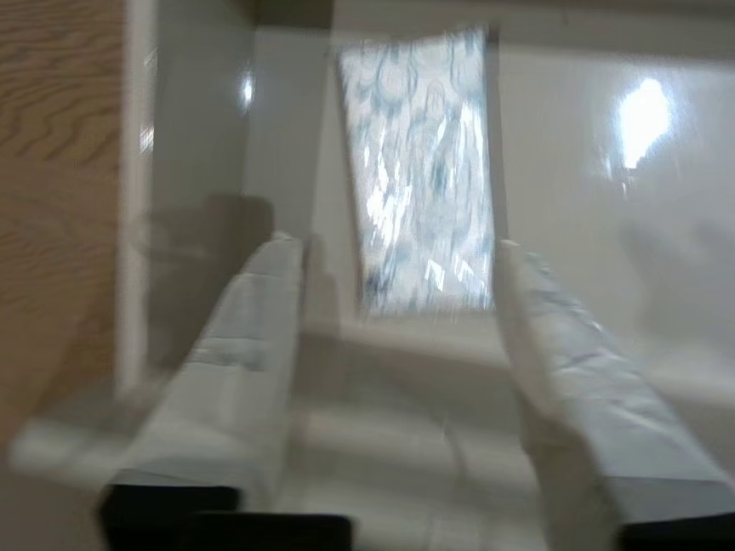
Can you see whether the point at [106, 230] or the point at [446, 40] is farther from the camera? The point at [106, 230]
Which is farther away in this picture, the tissue pack near [423, 165] or the point at [420, 487]? The tissue pack near [423, 165]
When you look at this photo, can you tell me which of the two, the point at [149, 286] or the point at [388, 99], is positioned farther away from the camera that took it? The point at [388, 99]
